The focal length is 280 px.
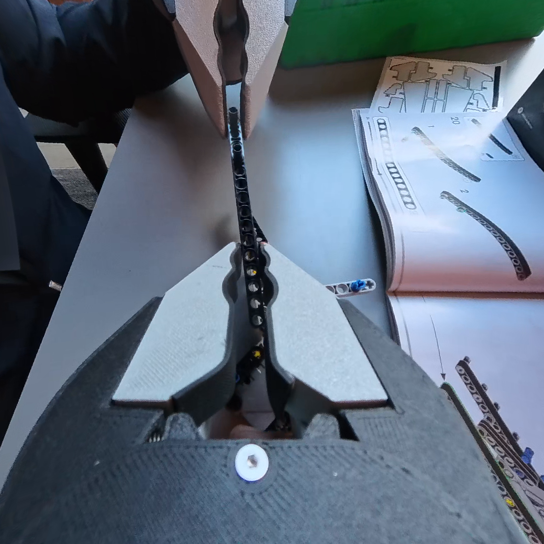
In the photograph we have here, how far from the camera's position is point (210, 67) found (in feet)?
0.488

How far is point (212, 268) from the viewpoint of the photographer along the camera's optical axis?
10.9 centimetres

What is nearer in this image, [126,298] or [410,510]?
[410,510]

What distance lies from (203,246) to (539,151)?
0.274 meters

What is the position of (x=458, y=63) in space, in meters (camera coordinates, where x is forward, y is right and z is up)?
(0.302, 0.188, 0.215)

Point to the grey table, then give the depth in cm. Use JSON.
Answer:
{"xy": [170, 173], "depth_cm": 25.0}

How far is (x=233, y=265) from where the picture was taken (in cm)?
11.4

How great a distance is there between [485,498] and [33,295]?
1.085ft

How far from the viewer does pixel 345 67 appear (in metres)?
0.308

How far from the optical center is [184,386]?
6.5 centimetres

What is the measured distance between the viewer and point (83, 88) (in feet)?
0.978

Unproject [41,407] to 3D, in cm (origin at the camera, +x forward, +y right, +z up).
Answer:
(16.7, -15.0, -8.7)

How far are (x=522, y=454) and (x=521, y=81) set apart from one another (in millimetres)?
323

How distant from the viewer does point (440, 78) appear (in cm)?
29.2

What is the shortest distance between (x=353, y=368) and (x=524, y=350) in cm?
16.3

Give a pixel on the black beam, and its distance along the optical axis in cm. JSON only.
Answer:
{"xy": [242, 191], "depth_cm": 15.2}

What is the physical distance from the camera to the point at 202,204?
0.235m

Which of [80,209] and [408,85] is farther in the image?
[80,209]

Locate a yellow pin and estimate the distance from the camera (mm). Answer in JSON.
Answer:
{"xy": [256, 353], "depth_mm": 141}
